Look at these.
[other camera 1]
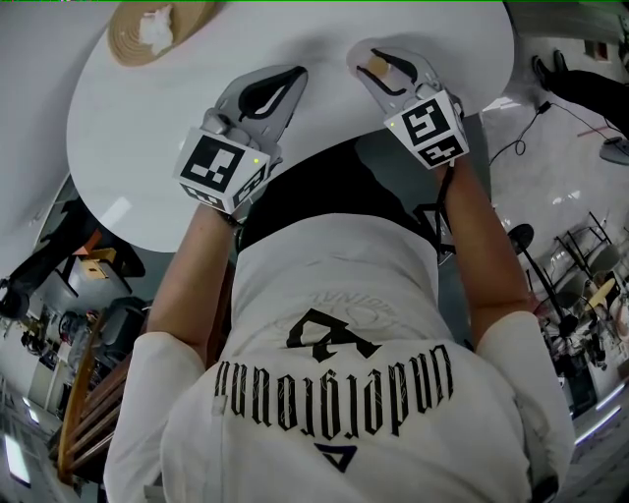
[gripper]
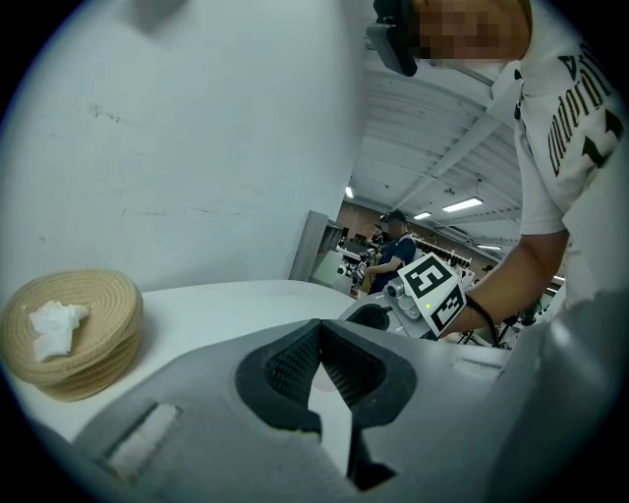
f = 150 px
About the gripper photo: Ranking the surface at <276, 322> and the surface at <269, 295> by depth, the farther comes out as the surface at <269, 295>.
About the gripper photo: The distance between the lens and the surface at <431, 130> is 1321 mm.
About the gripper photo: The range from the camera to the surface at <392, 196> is 4248 mm.
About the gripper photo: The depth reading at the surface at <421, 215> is 4074 mm.
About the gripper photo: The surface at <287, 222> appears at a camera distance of 750 mm.
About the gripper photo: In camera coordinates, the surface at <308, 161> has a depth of 703 mm.
